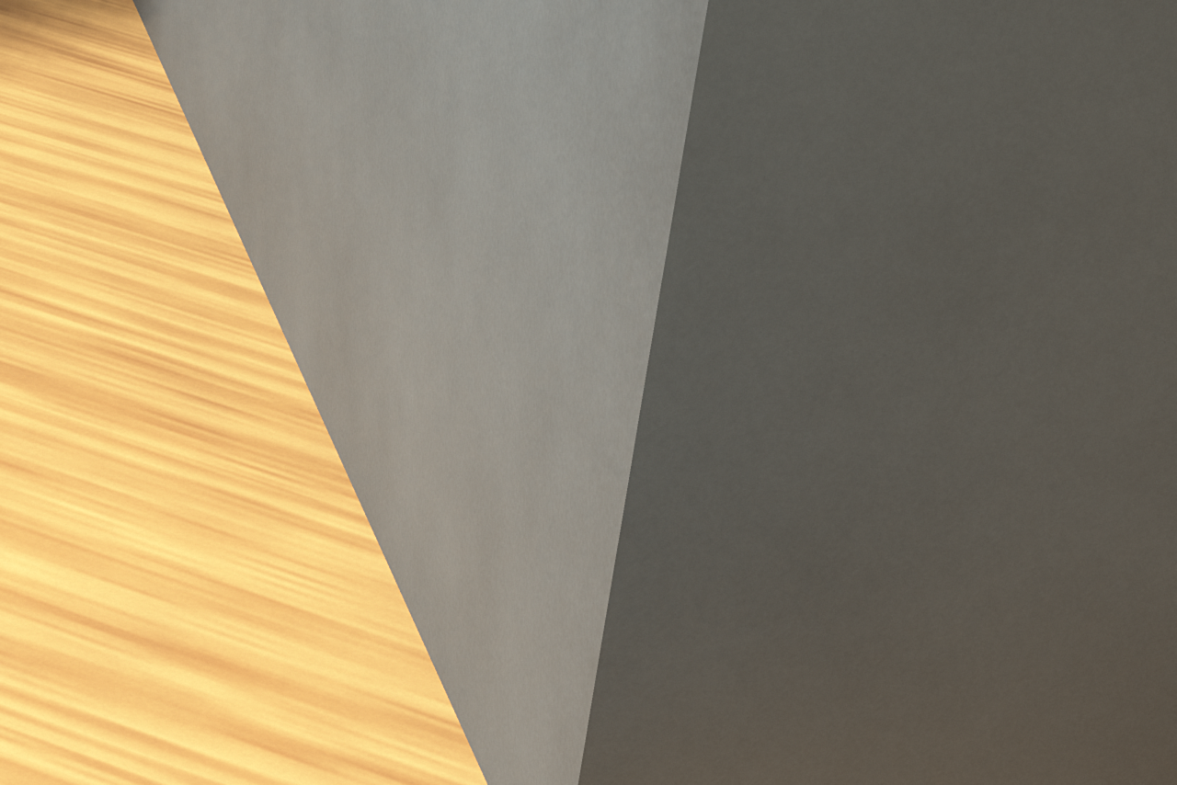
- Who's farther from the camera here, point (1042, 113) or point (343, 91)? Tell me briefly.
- Comparing how far point (1042, 113) and point (343, 91) are from the camera, the farther is point (343, 91).
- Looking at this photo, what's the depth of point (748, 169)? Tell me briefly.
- Point (748, 169) appears at a camera distance of 35.0 centimetres.
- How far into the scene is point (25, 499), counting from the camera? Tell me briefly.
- The camera is separated from point (25, 499) by 48.7 centimetres.
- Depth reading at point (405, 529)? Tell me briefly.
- Along the camera's viewing axis, point (405, 529) is 47.3 centimetres out.
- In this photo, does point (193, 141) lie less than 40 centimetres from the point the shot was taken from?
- no
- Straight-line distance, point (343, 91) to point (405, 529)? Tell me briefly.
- The distance separating point (343, 91) and point (405, 529) is roughly 8.4 centimetres.
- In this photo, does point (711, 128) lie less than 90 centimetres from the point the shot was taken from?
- yes
